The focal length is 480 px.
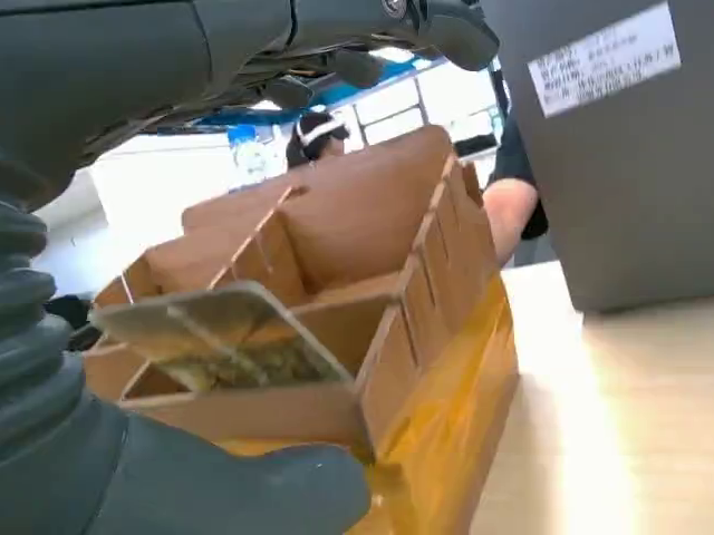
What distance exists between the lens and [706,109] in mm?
217

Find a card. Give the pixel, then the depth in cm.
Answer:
[211,323], 11.4 cm

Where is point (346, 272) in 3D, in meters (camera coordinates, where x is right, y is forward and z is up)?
(-0.005, 0.258, -0.003)

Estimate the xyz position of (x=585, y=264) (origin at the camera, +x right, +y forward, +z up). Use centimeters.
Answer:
(13.6, 27.7, 0.2)

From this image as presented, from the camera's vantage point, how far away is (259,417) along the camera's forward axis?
0.443 feet

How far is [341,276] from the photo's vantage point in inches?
10.24

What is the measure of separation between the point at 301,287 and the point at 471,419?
132mm

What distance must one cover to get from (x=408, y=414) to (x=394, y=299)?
0.106 feet

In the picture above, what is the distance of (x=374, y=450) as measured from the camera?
11.4cm

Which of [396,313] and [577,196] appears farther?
[577,196]

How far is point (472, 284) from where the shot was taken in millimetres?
199

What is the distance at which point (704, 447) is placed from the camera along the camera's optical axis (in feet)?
0.51

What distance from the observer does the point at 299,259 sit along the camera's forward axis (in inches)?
10.42

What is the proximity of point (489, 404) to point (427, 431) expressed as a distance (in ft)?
0.22

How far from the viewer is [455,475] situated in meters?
0.14

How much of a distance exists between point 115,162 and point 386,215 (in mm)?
412

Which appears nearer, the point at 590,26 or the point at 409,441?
the point at 409,441

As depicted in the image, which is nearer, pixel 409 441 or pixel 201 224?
pixel 409 441
